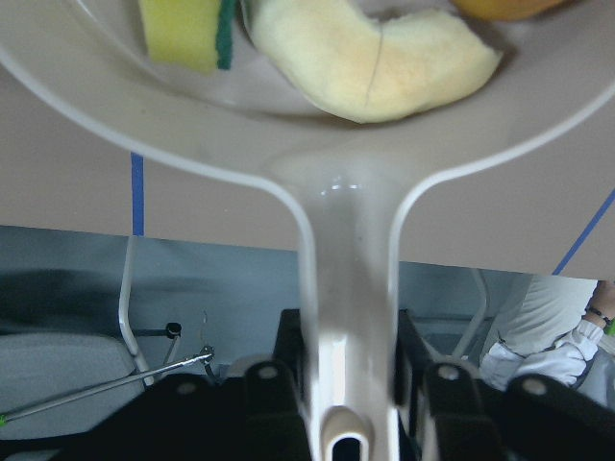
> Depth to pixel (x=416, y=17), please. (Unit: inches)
Pixel (x=416, y=17) sits about 6.2 in away.
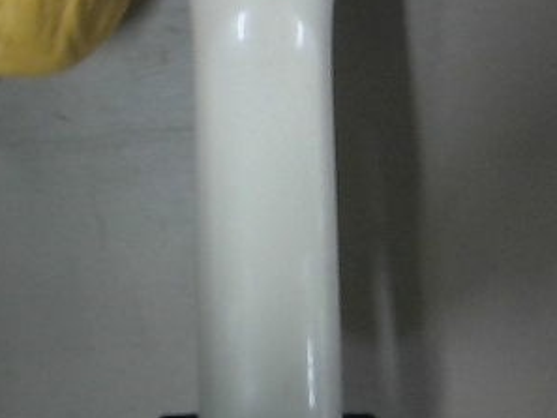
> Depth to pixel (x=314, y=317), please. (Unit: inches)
Pixel (x=314, y=317) sits about 5.7 in away.
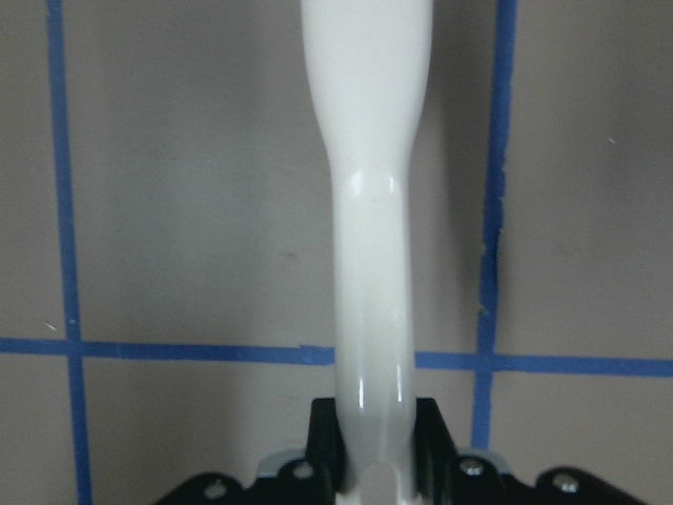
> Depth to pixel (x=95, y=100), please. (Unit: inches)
Pixel (x=95, y=100) sits about 10.5 in away.
